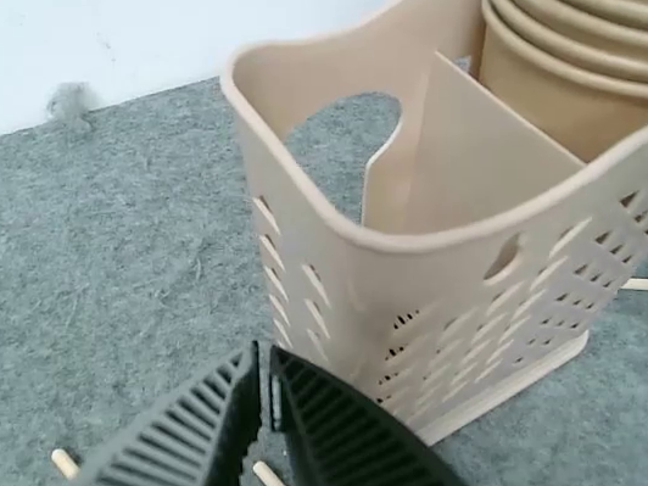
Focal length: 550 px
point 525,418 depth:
0.228 m
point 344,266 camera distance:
0.109 m
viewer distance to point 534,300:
0.164 m
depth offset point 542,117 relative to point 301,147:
-0.192 m
